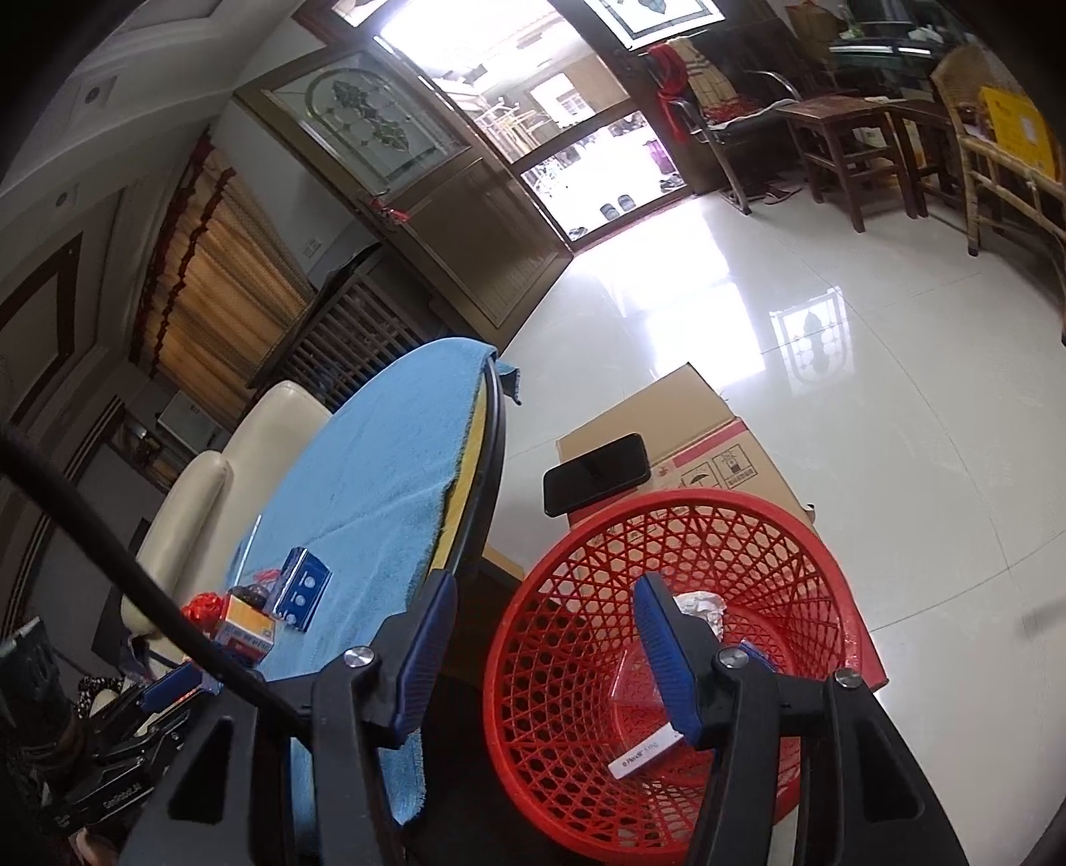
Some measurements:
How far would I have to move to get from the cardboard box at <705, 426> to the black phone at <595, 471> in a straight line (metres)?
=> About 0.15 m.
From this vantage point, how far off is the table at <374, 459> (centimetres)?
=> I'd estimate 52 cm.
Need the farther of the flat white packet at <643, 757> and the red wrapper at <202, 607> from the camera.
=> The red wrapper is the farther one.
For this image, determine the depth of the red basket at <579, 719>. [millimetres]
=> Looks like 288 mm.
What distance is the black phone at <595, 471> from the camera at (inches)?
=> The black phone at <595, 471> sits about 20 in away.
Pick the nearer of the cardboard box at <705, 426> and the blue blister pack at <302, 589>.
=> Looks like the blue blister pack.
